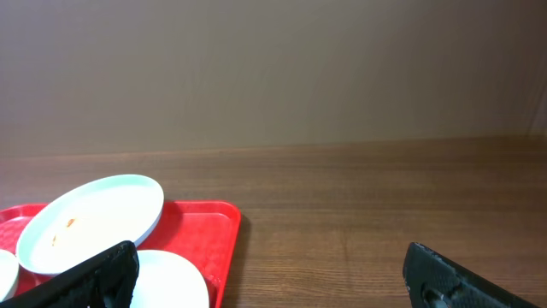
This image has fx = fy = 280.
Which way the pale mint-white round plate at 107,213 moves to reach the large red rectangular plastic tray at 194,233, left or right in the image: right.
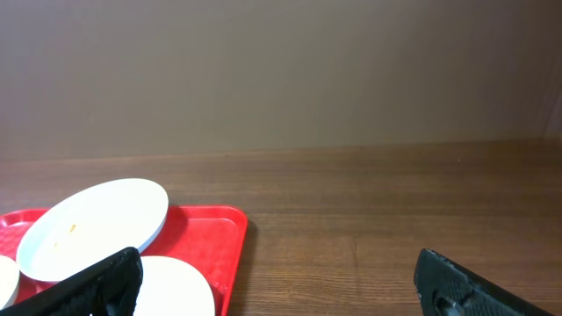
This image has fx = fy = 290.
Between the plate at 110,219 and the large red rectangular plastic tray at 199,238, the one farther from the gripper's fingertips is the plate.
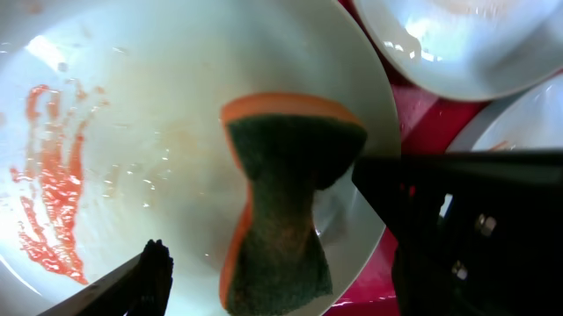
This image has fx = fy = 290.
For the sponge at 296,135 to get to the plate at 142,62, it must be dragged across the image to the left.
